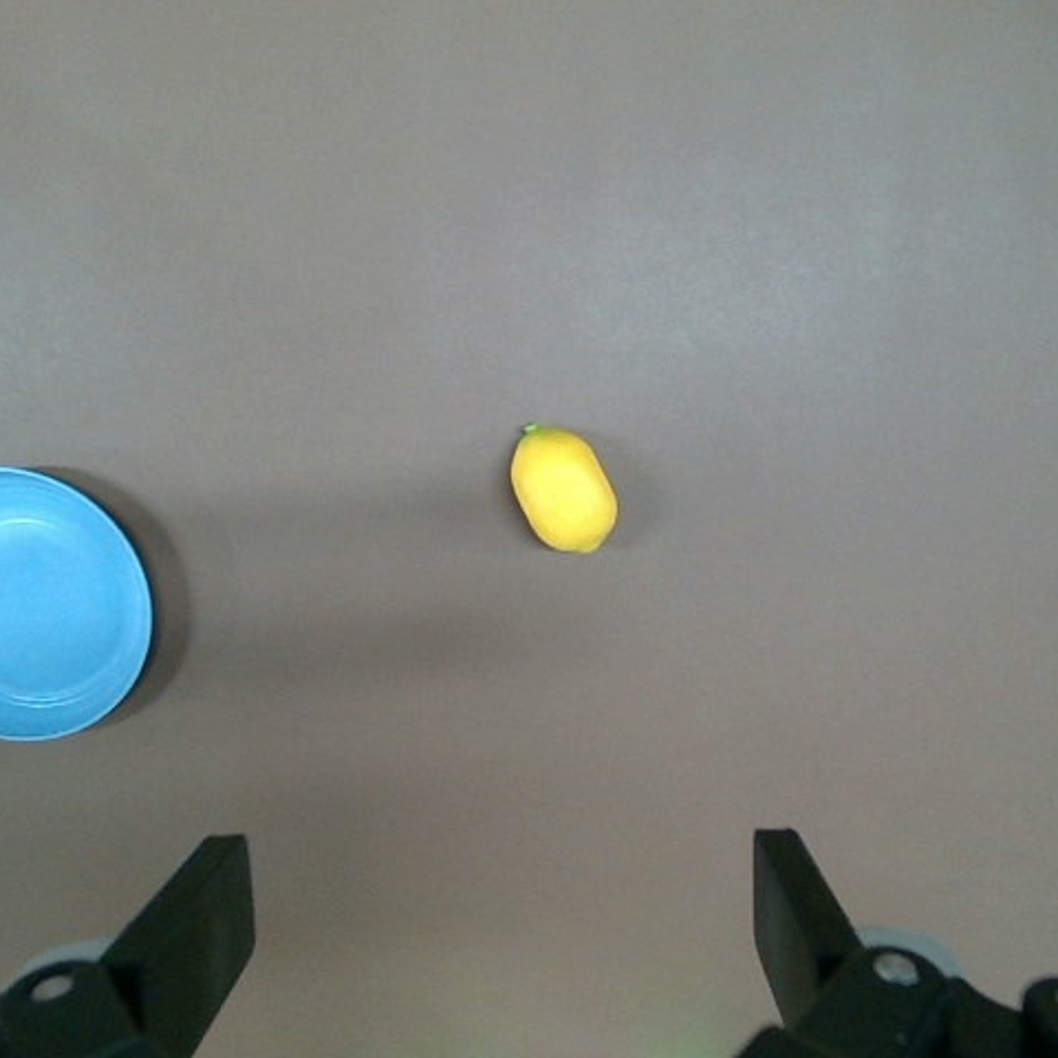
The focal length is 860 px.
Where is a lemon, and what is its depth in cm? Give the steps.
Location: (563, 492)
Endpoints: (530, 424), (594, 552)
Apparent size = √((594 − 530)² + (552 − 424)²) = 143 px
Actual size ≈ 9.4 cm
Depth = focal length × actual size / apparent size = 860 × 9.4 / 143 = 56.5 cm
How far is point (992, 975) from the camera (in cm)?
66.5
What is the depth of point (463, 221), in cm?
56.8
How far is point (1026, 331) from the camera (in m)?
0.577
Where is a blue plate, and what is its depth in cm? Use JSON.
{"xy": [9, 600], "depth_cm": 60.5}
